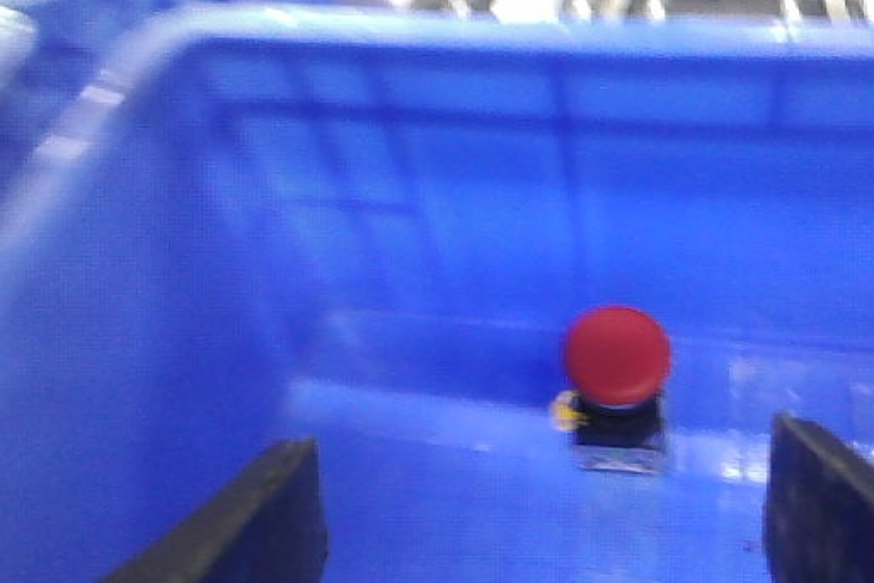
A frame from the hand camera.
[request] Can you tell how far the red button at (617, 348) is from the camera? Use cm. A rough figure will do.
[reply] 28
[request] Say whether the arm needs to shift left or right to align with the red button at (617, 348).
[reply] right
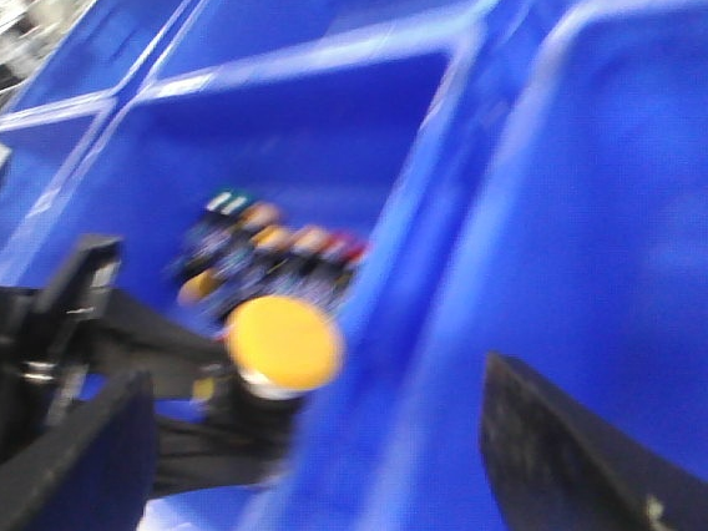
[request] Can you tell how far the yellow cap at (282, 338) is from the camera? Use cm. A rough figure will do.
[reply] 20
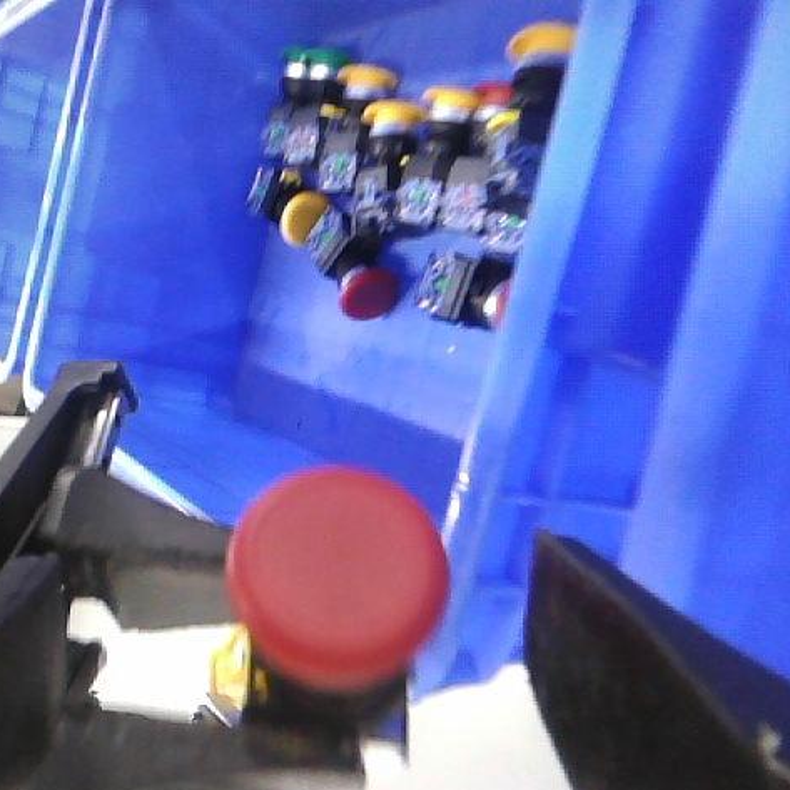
[request] Can you tell how far the red button at (338, 563) is from the camera? Use cm. A rough figure will do.
[reply] 13
